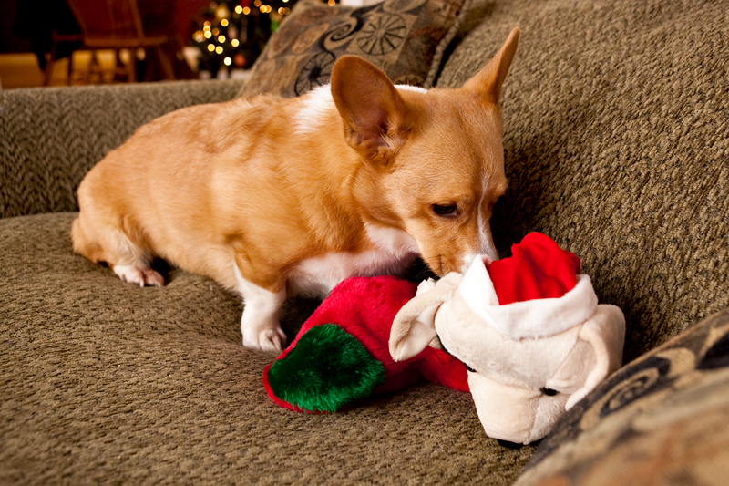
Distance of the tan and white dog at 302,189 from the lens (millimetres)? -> 708 millimetres.
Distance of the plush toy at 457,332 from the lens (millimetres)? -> 497 millimetres.
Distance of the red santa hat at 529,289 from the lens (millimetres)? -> 488 millimetres.
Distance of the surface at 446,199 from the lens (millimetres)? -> 643 millimetres.
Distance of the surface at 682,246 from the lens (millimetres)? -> 529 millimetres.
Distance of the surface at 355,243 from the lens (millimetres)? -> 737 millimetres.
